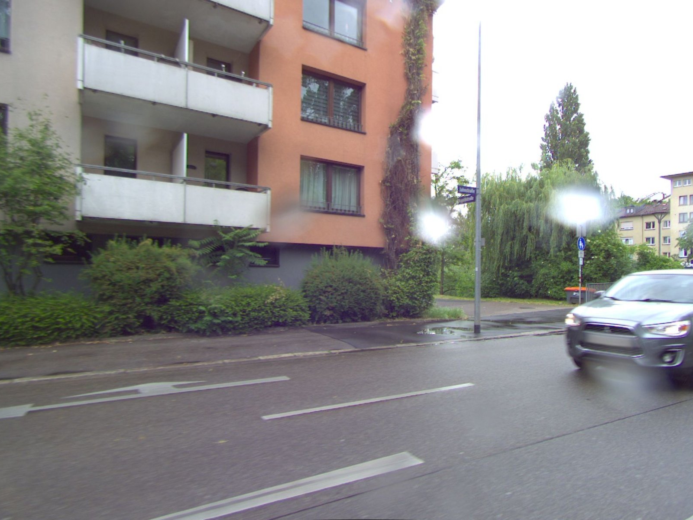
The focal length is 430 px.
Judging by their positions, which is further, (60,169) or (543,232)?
(543,232)

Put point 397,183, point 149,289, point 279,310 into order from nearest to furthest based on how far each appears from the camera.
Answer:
point 149,289 → point 279,310 → point 397,183

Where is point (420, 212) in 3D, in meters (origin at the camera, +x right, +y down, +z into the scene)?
(2.73, -1.69, 15.48)

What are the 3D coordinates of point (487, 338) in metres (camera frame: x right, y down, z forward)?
(3.34, 1.77, 9.89)

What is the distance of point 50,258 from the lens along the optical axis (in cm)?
1068

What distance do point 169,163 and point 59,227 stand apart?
3.31 metres

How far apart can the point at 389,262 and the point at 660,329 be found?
32.5 feet

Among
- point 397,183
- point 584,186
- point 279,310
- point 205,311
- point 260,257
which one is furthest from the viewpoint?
point 584,186

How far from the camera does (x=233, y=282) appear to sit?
12650mm

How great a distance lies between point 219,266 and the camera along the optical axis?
11.4m

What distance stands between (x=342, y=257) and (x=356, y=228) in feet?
7.08

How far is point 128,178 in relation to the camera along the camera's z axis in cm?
1010

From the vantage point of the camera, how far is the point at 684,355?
217 inches

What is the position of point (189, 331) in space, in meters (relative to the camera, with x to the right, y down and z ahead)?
(-3.61, 1.59, 10.05)

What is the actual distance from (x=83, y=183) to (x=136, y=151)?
8.63ft

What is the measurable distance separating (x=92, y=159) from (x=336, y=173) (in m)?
7.07

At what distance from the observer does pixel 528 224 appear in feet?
84.5

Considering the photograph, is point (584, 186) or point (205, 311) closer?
point (205, 311)

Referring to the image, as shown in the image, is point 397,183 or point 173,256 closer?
point 173,256

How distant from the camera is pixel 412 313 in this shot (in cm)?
1345

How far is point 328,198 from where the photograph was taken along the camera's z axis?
14.2 meters

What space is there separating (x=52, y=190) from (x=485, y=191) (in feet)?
73.6

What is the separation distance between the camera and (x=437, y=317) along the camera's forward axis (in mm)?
13485
